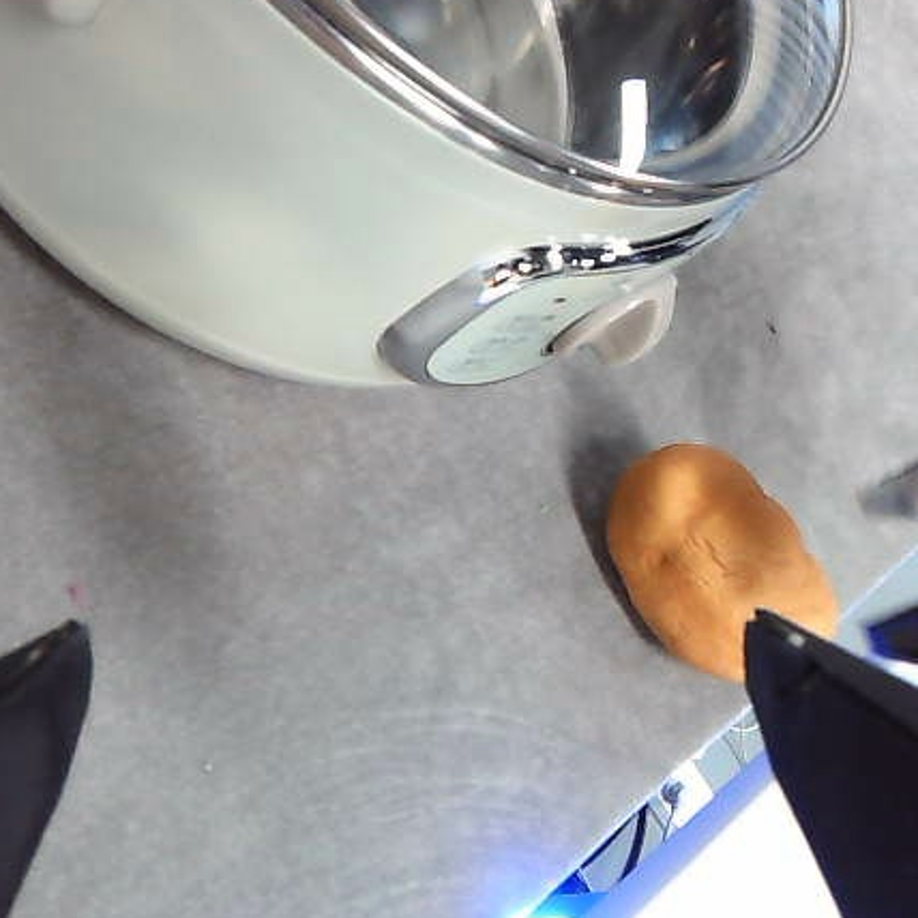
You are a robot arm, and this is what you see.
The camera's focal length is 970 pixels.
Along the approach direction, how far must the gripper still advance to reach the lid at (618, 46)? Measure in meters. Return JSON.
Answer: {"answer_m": 0.248}
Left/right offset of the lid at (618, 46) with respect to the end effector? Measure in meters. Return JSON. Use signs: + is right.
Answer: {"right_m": 0.068}
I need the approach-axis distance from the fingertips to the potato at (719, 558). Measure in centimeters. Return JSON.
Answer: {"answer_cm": 18.7}
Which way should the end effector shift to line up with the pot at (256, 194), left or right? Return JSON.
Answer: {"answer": "left"}
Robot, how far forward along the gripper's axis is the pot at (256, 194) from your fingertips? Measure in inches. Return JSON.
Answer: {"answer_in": 3.8}
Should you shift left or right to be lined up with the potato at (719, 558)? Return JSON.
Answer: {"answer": "right"}
